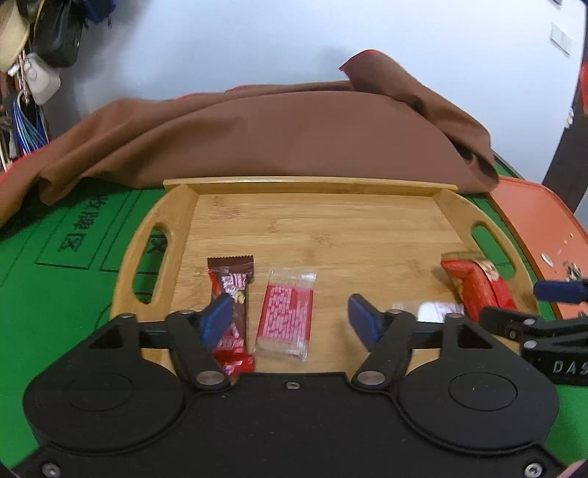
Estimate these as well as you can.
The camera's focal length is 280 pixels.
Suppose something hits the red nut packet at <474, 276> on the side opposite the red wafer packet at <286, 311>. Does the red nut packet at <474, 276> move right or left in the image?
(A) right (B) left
(B) left
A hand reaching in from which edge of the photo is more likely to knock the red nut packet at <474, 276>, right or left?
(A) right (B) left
(A) right
